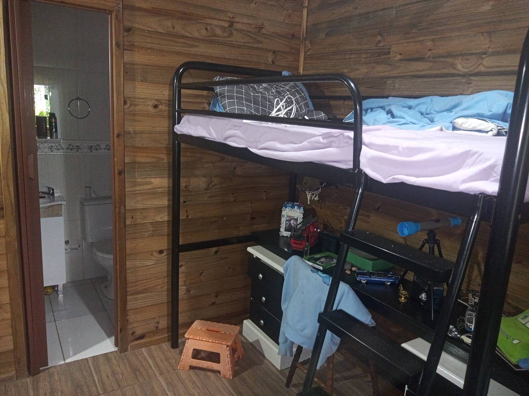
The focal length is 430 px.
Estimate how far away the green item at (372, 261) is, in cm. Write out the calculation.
Edge pixels: (348, 250), (391, 268)
Physical size ≈ 27.9 cm
Size in pixels = √((391 − 348)² + (268 − 250)²) = 47 px
Depth = focal length × physical size ÷ size in pixels = 430 × 27.9 ÷ 47 = 255.3 cm
